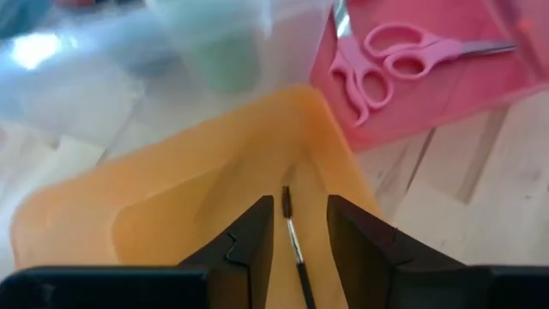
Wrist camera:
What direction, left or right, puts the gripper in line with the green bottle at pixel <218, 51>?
left
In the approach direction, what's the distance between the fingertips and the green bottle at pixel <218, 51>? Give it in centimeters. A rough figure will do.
16 centimeters
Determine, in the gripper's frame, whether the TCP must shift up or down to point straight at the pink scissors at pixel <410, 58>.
up
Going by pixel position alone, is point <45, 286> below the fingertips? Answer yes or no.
yes
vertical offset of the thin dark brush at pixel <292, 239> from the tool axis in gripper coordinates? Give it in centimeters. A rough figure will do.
7 centimeters down
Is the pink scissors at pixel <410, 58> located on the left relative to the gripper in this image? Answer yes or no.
no
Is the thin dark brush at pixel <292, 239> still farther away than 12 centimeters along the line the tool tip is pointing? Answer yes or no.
no
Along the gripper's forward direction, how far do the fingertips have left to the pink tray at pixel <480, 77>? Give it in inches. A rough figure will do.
5 inches
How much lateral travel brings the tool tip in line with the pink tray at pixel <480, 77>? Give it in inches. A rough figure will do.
6 inches right
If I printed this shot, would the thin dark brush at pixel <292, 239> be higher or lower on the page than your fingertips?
lower
